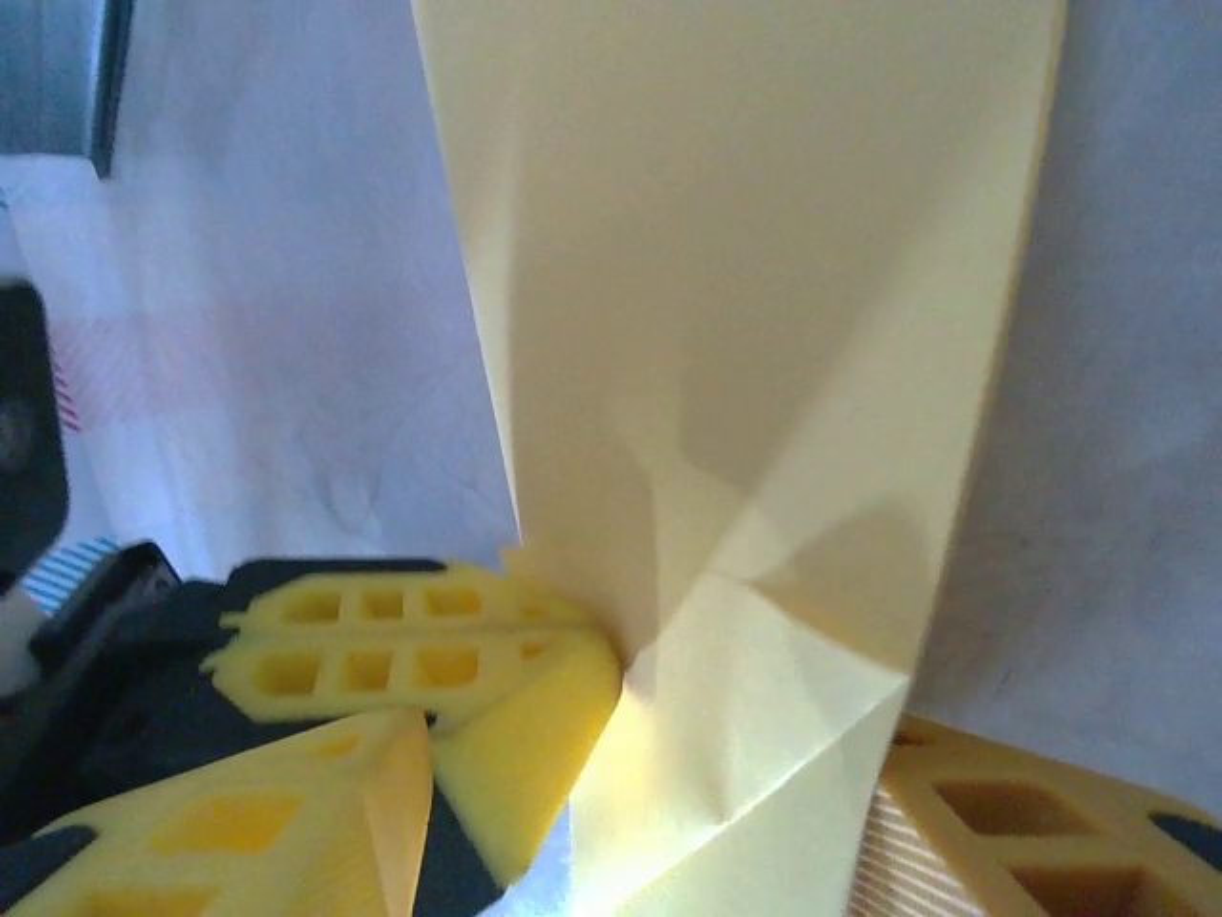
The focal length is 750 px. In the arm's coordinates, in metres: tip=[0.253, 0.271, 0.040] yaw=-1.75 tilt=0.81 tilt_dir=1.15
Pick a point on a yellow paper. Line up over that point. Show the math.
Yellow paper: pixel (739, 214)
Where the gripper would land: (739, 664)
Error right in the image: about -0.003 m
Error up in the image: about 0.063 m
Image right, in the arm's axes = (cos(yaw), sin(yaw)) = (cos(-1.75), sin(-1.75)) = (-0.178, -0.984)
Image up, in the arm's axes = (-sin(yaw), cos(yaw)) = (0.984, -0.178)
Move = error right * image right + error up * image up = -0.003 * (-0.178, -0.984) + 0.063 * (0.984, -0.178) = (0.063, -0.008) m
Target = tip + move = (0.253, 0.271) + (0.063, -0.008) = (0.316, 0.263) m
Distance to move = sqrt(0.063^2 + (-0.008)^2) = 0.064 m
Already lined up (within 0.02 m)? 0.064 >= 0.02, so no
